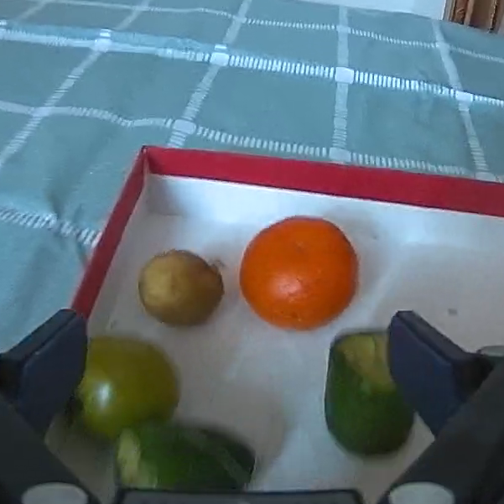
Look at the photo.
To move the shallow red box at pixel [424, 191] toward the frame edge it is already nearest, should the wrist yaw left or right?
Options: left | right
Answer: left
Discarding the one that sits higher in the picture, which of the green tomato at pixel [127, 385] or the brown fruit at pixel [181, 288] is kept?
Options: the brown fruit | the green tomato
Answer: the green tomato
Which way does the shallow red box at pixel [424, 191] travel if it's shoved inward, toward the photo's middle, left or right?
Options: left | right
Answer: left
